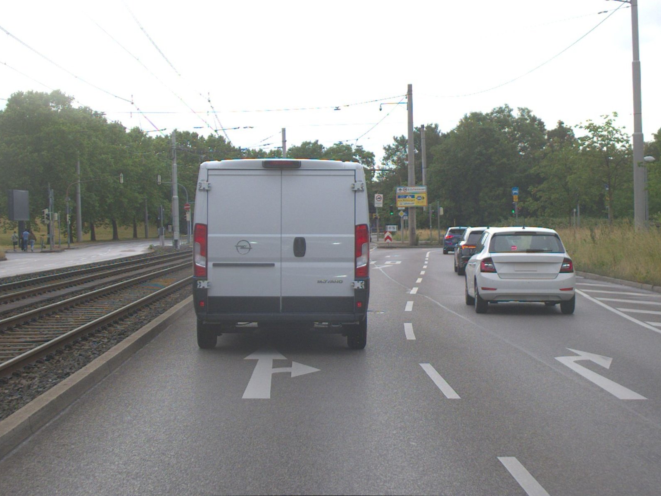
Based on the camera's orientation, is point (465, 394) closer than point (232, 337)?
Yes

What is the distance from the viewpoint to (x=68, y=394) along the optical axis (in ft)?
36.9

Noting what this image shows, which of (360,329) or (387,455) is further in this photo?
(360,329)

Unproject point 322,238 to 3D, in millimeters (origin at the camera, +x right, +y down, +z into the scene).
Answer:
(-86, -104, 15419)

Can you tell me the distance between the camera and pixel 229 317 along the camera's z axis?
15.4 metres

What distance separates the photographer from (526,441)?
9.90m

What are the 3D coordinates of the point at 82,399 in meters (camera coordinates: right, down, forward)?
(-2.05, 1.25, 11.73)

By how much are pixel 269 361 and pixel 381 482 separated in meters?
7.19

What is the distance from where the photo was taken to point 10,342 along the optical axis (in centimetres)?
1887

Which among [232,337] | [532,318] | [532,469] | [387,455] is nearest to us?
[532,469]

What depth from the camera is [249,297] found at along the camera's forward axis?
607 inches

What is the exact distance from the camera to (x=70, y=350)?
16975 mm

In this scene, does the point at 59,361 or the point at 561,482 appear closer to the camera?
the point at 561,482

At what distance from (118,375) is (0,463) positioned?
5221 mm

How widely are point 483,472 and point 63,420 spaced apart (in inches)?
138

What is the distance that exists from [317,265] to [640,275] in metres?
21.2

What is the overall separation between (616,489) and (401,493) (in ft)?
4.21

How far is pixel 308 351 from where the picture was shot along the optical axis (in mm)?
16270

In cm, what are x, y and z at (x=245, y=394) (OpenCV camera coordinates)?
(-74, 128, 1239)

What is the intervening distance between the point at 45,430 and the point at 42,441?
0.43 meters

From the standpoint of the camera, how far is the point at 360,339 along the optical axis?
16.1 m

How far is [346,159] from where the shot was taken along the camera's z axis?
50.8 feet

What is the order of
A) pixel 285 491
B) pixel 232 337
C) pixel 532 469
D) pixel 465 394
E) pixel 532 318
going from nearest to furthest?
1. pixel 285 491
2. pixel 532 469
3. pixel 465 394
4. pixel 232 337
5. pixel 532 318
